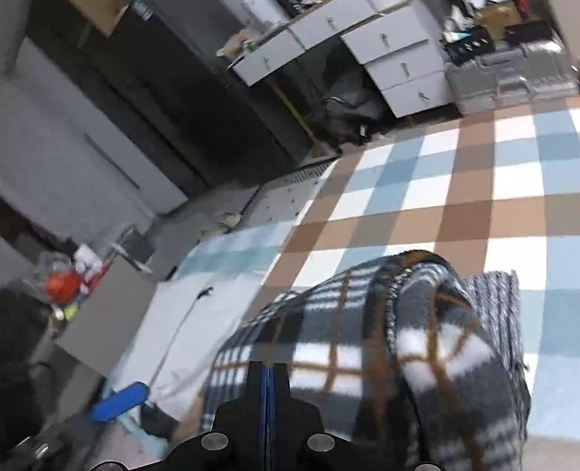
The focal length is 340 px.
Operator: Pixel (464,205) vs pixel (224,86): is the first one nearer the camera?
Robot: yep
Operator: What's the distance from my viewpoint to pixel (536,153)?
Robot: 13.2 inches or so.
Operator: Of pixel (301,152) and pixel (431,46), which has the smaller depth?
Robot: Pixel (431,46).
Operator: What's the depth to pixel (386,58)?
Robot: 46.9 inches.
Operator: Say the depth of pixel (352,75).
Robot: I'd estimate 57.2 inches.
Operator: what is distance between pixel (386,58) and pixel (536,153)
Robot: Somewhere around 41.2 inches.
